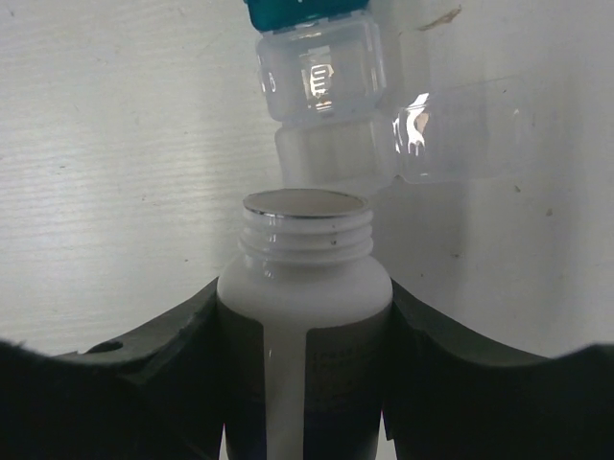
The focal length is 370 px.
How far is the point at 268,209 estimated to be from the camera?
0.288ft

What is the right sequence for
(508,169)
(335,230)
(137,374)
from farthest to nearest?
(508,169)
(335,230)
(137,374)

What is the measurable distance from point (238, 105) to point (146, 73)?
0.039 meters

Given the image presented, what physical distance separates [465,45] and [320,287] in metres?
0.109

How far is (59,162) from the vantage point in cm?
16.1

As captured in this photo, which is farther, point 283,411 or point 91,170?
point 91,170

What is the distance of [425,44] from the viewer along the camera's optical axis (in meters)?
0.136

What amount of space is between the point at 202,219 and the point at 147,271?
3.8cm

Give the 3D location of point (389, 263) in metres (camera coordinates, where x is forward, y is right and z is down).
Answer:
(0.159, 0.034, 0.013)

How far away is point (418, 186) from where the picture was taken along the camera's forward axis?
149mm

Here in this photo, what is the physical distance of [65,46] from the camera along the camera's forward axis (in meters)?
0.148

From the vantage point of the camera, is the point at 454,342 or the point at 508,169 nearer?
the point at 454,342

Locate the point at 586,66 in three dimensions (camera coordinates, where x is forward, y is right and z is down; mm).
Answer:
(133, 100, -60)

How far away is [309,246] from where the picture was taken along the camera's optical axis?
0.085 m

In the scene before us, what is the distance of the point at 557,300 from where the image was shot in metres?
0.156

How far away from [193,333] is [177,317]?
0.011 m

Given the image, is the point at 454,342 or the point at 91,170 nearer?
the point at 454,342

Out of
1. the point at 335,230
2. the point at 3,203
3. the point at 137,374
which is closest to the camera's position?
the point at 137,374

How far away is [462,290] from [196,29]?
5.94 inches

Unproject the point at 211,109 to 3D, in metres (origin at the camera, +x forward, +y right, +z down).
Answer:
(0.149, -0.039, -0.049)

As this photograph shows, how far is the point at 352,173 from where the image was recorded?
150 millimetres

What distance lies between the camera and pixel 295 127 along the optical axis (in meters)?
0.148

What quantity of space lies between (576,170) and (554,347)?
3.03 inches
